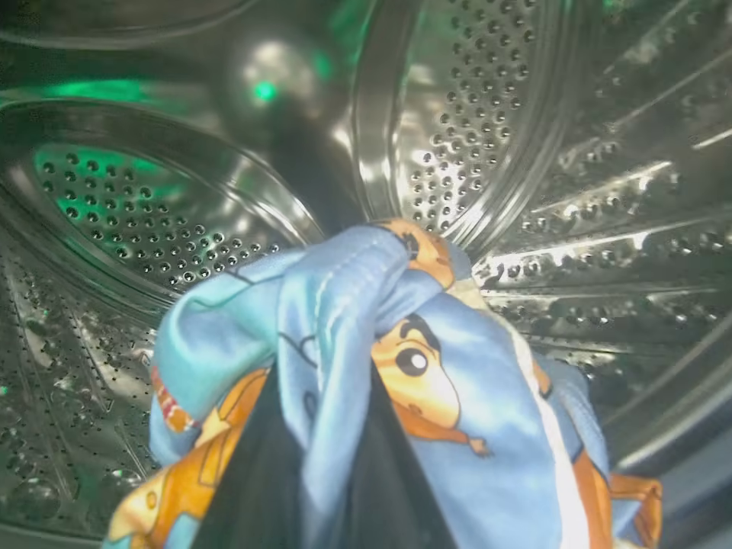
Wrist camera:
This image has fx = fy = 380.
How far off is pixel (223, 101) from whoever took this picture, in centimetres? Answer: 24.9 cm
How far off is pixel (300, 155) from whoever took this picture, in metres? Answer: 0.282 m
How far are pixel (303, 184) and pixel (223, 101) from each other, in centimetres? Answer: 8.1 cm
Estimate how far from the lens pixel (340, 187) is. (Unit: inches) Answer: 11.6 in
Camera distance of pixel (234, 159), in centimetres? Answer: 27.2 cm
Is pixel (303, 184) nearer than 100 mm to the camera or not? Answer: No
